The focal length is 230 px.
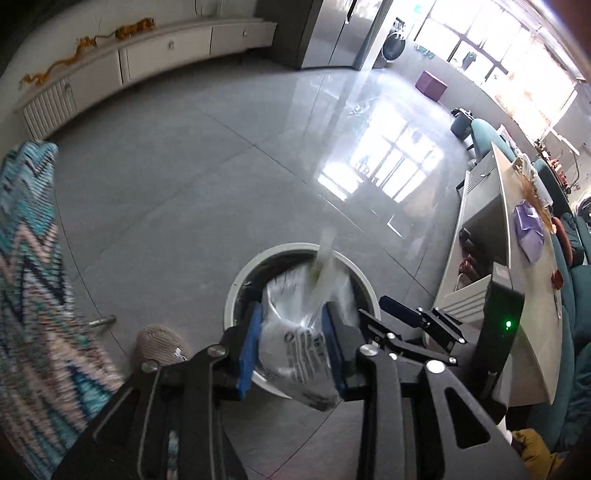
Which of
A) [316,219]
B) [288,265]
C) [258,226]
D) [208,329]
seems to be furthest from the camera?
[316,219]

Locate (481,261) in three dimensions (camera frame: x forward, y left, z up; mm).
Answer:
(625, -705, -50)

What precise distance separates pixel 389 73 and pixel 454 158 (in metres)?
1.879

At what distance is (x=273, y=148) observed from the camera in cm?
86.2

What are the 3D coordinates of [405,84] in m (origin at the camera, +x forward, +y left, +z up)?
(2.159, -1.508, 2.204)

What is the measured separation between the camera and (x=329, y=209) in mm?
777

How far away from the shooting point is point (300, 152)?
887mm

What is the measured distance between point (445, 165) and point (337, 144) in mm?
900

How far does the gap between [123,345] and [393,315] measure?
61.8 cm

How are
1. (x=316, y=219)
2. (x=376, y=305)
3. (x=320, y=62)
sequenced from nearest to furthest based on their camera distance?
(x=376, y=305)
(x=316, y=219)
(x=320, y=62)

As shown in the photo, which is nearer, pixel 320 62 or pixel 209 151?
pixel 209 151

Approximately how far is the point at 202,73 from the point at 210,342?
5.173ft

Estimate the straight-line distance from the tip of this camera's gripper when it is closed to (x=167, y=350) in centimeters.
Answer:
44.0

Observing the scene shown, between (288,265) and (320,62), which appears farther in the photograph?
(320,62)

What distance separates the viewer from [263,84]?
3.754ft

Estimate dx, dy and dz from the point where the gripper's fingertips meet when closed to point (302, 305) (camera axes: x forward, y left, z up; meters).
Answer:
(-0.005, -0.006, 0.003)

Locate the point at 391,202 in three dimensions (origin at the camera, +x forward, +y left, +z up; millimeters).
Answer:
(885, -419, 195)

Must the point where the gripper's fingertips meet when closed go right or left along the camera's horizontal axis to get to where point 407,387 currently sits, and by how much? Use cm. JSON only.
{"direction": "right", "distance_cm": 4.0}

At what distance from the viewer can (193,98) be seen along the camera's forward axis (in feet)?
3.089

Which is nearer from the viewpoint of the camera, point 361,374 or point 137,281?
point 361,374

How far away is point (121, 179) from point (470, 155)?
2.701 m

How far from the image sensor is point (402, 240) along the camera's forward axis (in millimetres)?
804

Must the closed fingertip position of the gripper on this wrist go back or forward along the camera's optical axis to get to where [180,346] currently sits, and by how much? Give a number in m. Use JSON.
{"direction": "forward", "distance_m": 0.316}

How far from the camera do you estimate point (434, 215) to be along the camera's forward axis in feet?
3.084

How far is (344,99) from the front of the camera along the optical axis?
127.6 cm

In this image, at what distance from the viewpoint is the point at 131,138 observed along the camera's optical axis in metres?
0.733

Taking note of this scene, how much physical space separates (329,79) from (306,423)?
2.044m
